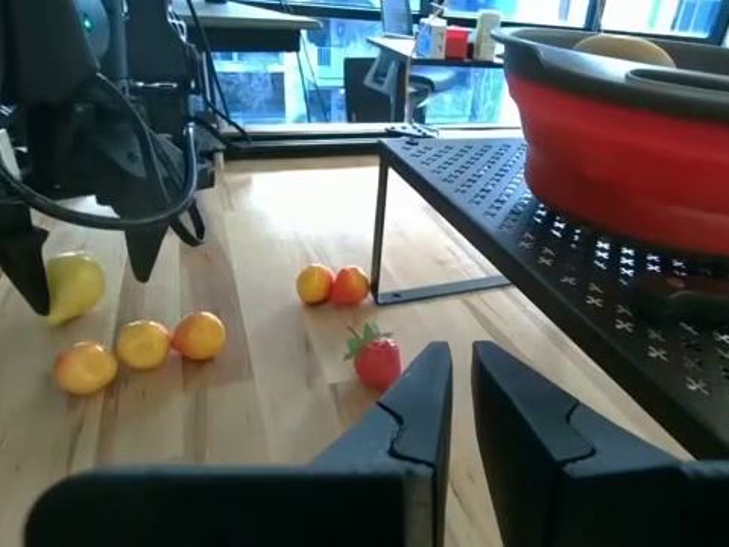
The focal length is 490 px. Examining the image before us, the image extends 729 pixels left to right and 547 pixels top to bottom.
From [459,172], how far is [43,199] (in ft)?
0.761

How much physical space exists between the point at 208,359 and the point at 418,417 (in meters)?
0.304

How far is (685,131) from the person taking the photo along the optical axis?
15.3 centimetres

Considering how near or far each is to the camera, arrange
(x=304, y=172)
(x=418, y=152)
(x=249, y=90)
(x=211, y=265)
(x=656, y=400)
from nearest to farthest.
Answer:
(x=656, y=400), (x=418, y=152), (x=211, y=265), (x=304, y=172), (x=249, y=90)

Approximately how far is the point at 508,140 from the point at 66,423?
1.125 ft

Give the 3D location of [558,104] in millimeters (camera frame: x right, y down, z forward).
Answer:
(78, -68, 189)

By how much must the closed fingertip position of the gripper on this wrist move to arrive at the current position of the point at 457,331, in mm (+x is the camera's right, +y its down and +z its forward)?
(50, 27, 272)

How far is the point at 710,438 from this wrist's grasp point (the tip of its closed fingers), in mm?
75

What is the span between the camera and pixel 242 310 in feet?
1.320

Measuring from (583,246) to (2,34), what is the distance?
0.912 feet

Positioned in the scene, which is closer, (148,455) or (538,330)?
(148,455)

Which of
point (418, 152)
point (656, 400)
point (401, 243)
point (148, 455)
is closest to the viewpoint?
point (656, 400)

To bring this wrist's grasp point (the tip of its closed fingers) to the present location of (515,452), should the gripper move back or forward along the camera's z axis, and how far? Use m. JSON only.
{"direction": "back", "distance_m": 0.035}

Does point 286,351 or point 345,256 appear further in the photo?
point 345,256

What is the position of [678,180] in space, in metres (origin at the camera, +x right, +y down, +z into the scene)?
(0.118, -0.035, 0.171)

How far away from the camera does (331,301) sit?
0.414 m

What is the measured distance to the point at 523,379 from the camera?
0.268 feet

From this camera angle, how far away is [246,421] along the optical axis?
0.988 feet

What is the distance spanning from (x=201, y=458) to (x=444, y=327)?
0.194m

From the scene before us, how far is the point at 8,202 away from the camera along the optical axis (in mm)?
295

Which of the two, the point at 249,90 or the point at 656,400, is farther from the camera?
the point at 249,90

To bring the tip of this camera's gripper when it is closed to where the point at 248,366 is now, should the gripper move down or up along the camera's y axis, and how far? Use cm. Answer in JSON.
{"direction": "down", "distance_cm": 4.4}

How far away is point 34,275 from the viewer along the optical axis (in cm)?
33.6

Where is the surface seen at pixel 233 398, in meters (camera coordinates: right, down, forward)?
(-0.080, 0.078, 0.317)

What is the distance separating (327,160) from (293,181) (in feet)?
0.334

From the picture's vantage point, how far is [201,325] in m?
0.341

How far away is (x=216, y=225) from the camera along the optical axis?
0.534 meters
